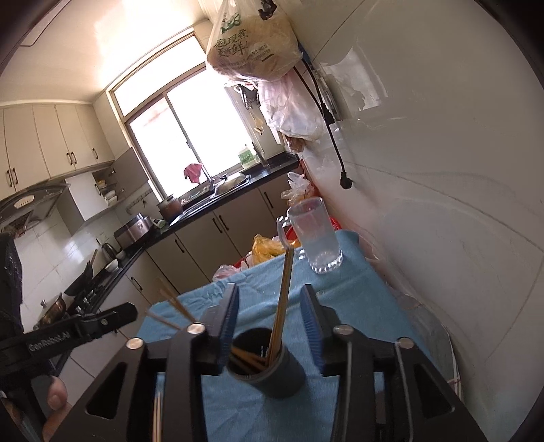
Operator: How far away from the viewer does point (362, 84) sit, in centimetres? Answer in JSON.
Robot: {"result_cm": 27.1}
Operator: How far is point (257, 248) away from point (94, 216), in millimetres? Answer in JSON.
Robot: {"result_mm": 1605}
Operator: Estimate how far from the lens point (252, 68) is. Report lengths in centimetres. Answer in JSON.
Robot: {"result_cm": 38.0}
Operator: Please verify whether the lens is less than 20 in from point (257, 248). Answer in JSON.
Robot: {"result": false}
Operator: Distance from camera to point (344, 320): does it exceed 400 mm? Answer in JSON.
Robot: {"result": false}
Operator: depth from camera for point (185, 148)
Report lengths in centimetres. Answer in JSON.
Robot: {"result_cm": 185.0}
